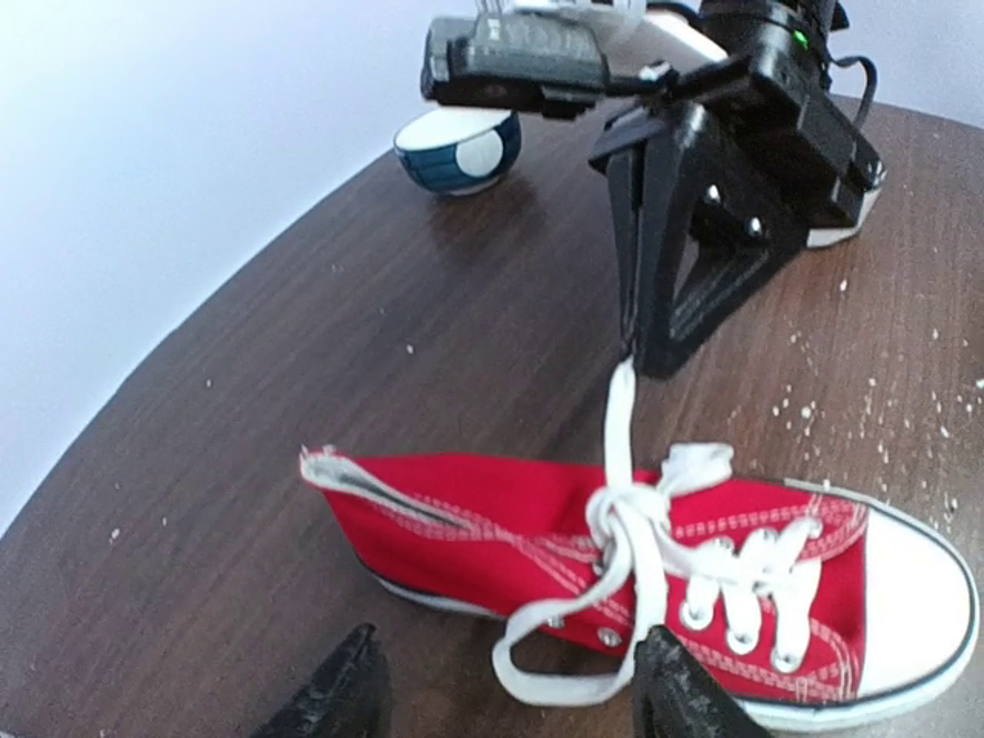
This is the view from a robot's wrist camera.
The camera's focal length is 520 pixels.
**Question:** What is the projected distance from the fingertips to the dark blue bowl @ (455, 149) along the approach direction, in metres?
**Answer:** About 0.362 metres

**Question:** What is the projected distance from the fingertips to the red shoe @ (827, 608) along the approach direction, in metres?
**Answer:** About 0.027 metres

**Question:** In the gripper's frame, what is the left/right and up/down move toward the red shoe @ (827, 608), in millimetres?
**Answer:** Right by 99 millimetres, down by 30 millimetres

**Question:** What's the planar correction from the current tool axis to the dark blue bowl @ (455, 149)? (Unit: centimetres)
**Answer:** Left by 4.4 centimetres, up by 9.9 centimetres

